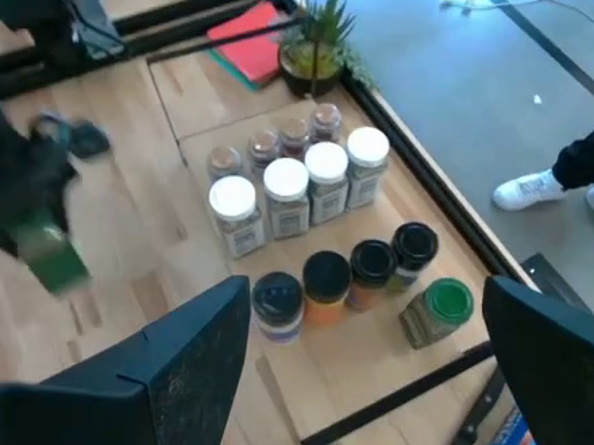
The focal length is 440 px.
- camera-to-point (336,380) distance (centimeters): 45.6
- distance between point (255,366) and point (569,393) (centimeters): 46.4
- point (475,236) depth estimate (centimeters): 56.5
